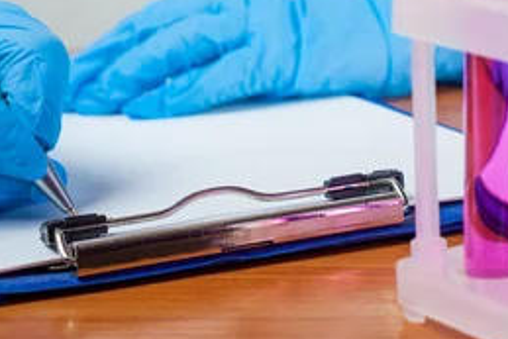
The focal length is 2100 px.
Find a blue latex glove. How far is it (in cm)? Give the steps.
Location: (250, 48)
Endpoints: (73, 67), (457, 55)
Span in the image = √((457 − 73)² + (67 − 55)²) = 384 px
Actual span ≈ 14.0 cm
Depth = focal length × actual span ÷ span in the image = 2100 × 14.0 ÷ 384 = 76.6 cm
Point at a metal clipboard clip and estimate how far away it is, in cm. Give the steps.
Location: (228, 230)
Endpoints: (48, 245), (405, 198)
Span in the image = √((405 − 48)² + (245 − 198)²) = 360 px
Actual span ≈ 9.6 cm
Depth = focal length × actual span ÷ span in the image = 2100 × 9.6 ÷ 360 = 56.0 cm
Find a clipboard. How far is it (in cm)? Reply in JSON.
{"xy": [97, 247], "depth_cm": 54.3}
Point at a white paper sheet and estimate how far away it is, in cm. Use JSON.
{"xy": [114, 187], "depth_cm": 61.8}
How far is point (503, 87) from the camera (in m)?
0.508
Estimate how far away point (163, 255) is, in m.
0.549
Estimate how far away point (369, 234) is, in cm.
57.5
